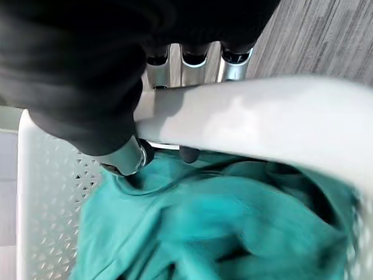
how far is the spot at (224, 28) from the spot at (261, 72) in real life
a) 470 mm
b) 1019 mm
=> b)
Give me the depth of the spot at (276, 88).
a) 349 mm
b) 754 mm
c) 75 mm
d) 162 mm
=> c)
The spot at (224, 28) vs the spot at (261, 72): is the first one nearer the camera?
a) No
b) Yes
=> b)
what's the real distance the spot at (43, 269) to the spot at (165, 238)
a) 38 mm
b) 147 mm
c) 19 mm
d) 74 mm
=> b)
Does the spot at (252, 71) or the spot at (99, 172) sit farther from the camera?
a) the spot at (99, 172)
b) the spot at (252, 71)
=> b)
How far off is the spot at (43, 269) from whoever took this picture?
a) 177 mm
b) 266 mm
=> a)
